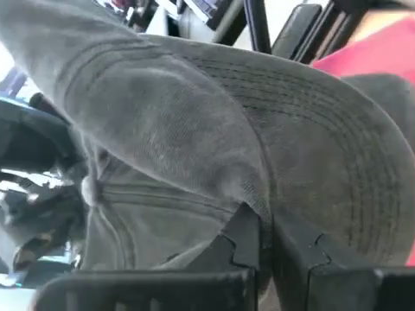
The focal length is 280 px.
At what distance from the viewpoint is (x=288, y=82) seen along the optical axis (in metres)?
0.12

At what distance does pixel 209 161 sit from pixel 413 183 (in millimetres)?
91

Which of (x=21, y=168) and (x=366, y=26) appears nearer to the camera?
(x=21, y=168)

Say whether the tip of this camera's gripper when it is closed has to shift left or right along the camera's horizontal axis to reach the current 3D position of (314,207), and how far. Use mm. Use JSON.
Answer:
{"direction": "right", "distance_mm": 26}

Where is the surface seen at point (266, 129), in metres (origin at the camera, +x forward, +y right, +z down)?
(0.118, 0.025, -0.011)

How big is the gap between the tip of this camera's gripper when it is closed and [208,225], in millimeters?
32

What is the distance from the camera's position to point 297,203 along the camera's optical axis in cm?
11.5

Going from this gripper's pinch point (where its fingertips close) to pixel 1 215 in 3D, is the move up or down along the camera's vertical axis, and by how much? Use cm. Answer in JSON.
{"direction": "down", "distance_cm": 2.4}

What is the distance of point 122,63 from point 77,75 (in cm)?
1.9

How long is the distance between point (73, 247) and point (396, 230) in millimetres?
256

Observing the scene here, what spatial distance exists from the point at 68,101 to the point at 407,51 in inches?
12.35

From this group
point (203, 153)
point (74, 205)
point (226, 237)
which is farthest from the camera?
point (74, 205)

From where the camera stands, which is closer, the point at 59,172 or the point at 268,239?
the point at 268,239

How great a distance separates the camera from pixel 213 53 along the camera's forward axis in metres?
0.12

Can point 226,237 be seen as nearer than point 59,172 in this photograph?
Yes

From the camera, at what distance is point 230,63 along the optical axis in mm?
121

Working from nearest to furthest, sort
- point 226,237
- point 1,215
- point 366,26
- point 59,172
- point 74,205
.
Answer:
point 226,237
point 1,215
point 74,205
point 59,172
point 366,26

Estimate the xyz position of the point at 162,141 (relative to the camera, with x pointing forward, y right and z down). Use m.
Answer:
(0.112, -0.017, -0.006)

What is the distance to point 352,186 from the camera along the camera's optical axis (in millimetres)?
117

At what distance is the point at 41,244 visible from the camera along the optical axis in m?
0.24

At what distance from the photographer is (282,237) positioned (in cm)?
7.5

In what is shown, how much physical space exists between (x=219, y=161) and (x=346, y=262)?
5.7 centimetres

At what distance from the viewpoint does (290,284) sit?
0.230 ft

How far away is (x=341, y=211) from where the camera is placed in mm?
117

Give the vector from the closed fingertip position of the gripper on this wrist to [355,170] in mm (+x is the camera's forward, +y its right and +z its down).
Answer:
(8, 45, -14)

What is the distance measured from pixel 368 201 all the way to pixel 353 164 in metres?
0.02

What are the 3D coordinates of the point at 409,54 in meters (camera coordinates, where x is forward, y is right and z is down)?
(0.271, 0.209, -0.105)
